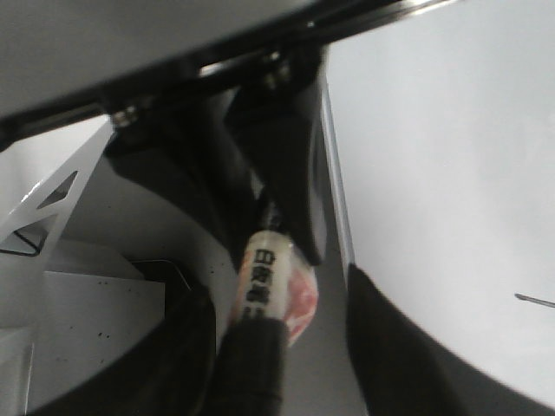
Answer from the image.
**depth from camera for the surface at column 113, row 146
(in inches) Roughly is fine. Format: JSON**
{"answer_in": 5}

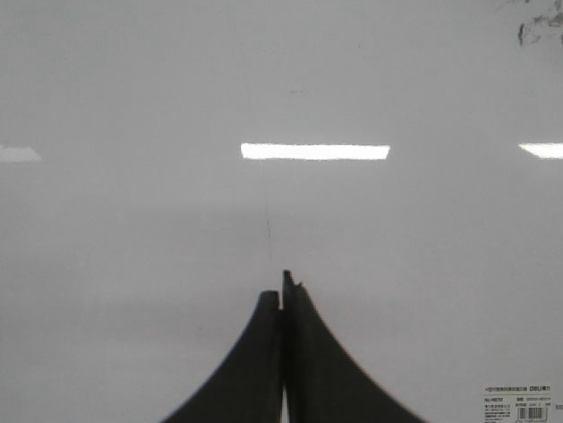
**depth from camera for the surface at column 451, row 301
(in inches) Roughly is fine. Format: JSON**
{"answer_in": 12}

